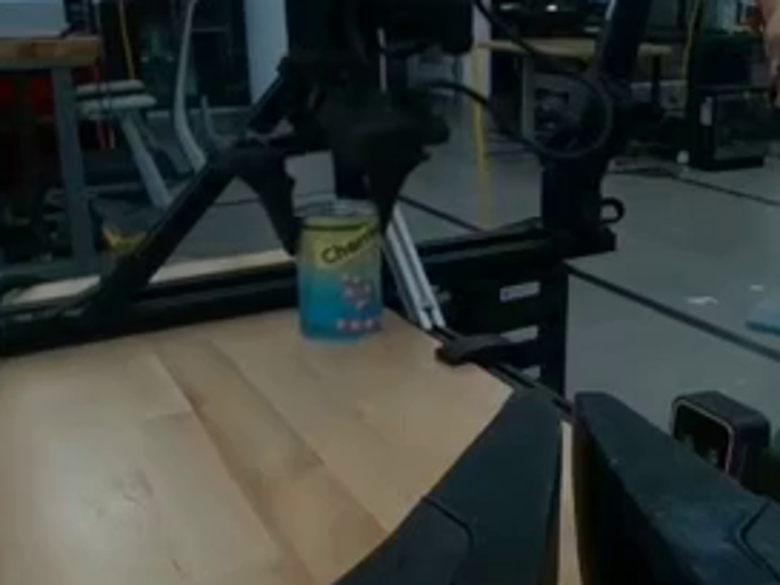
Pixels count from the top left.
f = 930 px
> What's the span of the blue-labelled can seen at (338, 232) along its longest direction?
a: 0.105 m
b: 0.228 m
a
> What's the actual width across the blue-labelled can seen at (338, 232)?
a: 0.062 m
b: 0.182 m
c: 0.107 m
d: 0.037 m
a
> what depth is the blue-labelled can seen at (338, 232) at
a: 1.400 m
b: 0.337 m
c: 2.853 m
d: 0.687 m
d
